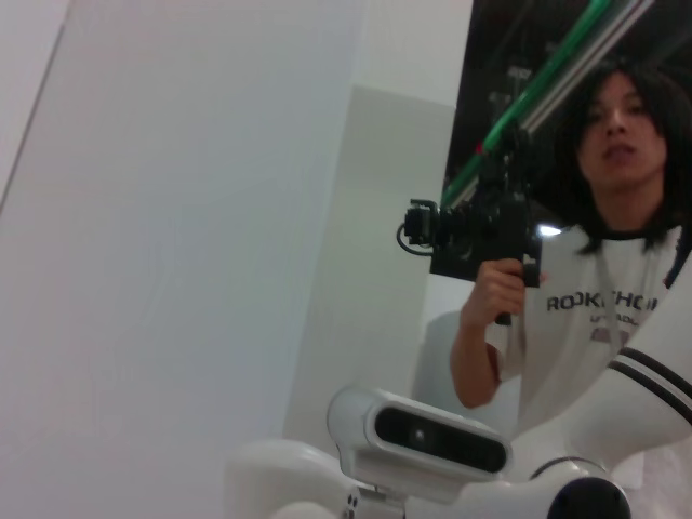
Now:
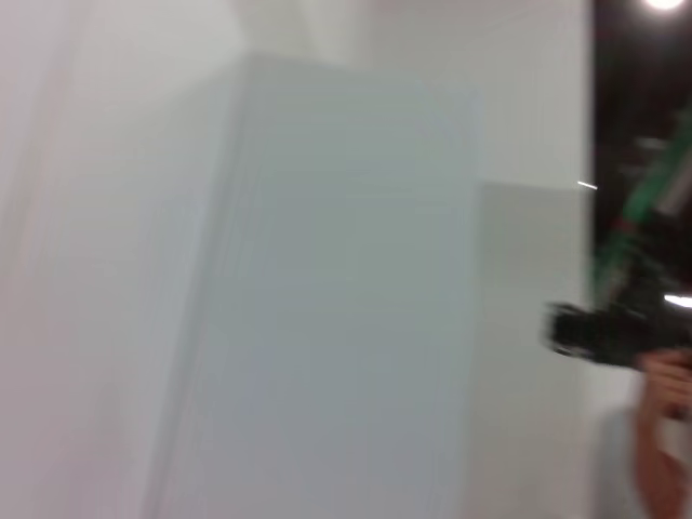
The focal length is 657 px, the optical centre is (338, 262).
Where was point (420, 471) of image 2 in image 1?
[265, 364]
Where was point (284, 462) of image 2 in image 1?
[120, 348]
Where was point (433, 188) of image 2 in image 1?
[310, 72]
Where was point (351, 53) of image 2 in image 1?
out of view
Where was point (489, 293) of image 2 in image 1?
[356, 199]
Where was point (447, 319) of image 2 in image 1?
[310, 213]
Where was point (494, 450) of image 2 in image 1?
[342, 351]
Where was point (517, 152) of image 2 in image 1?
[400, 58]
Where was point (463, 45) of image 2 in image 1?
out of view
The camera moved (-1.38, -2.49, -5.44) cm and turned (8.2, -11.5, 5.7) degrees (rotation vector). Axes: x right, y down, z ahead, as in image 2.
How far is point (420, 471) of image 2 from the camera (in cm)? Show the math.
Same point in image 1: (265, 364)
Lens distortion: small
Corrected for the turn = (265, 364) rotated by (-8.2, 11.5, -5.7) degrees = (413, 464)
Parallax in x = 413 - 420 = -7 px, too small to triangulate
Estimated depth ≈ 87.7 cm
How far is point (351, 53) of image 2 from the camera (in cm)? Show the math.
Same point in image 1: out of view, so can't triangulate
Estimated depth ≈ 201.5 cm
